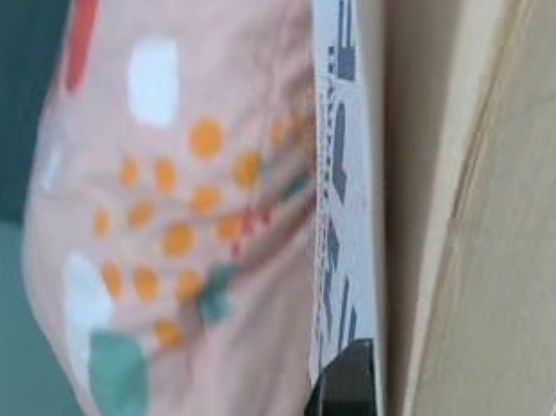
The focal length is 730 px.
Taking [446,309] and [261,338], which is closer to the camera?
[446,309]

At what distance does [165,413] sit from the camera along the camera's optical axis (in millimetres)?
344

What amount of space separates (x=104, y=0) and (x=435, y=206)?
34.5 cm

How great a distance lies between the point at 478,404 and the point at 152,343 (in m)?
0.295

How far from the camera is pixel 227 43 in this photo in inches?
12.81

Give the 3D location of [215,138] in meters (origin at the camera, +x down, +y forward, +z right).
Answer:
(-0.031, 0.331, -0.027)

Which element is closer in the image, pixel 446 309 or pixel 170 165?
pixel 446 309

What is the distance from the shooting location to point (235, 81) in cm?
32.6

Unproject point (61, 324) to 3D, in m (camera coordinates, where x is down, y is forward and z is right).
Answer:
(0.061, 0.388, -0.111)

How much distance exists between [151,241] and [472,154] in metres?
0.293

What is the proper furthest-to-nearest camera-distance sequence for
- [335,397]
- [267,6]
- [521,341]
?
[267,6] > [335,397] > [521,341]

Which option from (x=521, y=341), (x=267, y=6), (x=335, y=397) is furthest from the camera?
(x=267, y=6)

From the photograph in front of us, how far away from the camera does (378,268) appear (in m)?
0.075

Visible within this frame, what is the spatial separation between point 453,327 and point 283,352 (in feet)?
0.934

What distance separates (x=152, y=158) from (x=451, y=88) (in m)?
0.289

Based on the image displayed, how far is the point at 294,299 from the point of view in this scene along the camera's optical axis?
34.0 cm

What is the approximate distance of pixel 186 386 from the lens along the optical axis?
13.35 inches

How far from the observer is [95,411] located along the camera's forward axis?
373 millimetres

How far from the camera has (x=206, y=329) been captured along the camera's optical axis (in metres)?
0.335

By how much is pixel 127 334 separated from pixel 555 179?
312mm

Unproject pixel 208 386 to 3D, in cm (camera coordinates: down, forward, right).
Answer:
(8.3, 33.6, -3.2)

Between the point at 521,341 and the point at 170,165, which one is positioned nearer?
the point at 521,341

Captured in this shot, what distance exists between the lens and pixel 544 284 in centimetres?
5.8
